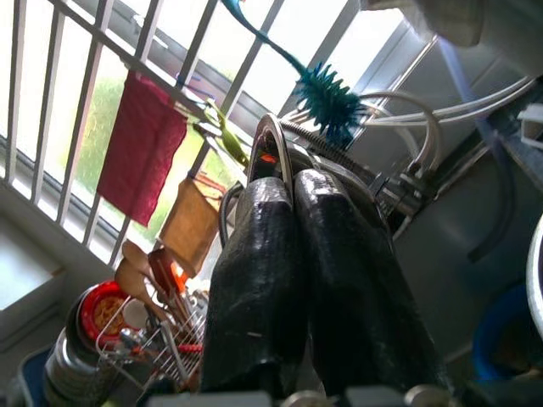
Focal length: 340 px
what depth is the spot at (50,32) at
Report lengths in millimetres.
roughly 802 millimetres
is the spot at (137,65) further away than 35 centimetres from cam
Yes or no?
yes
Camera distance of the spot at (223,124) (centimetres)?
roughly 60.1 centimetres
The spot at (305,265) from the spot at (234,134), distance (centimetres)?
roughly 54.8 centimetres
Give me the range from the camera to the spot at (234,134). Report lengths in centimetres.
roughly 59.3 centimetres
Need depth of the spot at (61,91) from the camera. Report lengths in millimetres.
roughly 900 millimetres
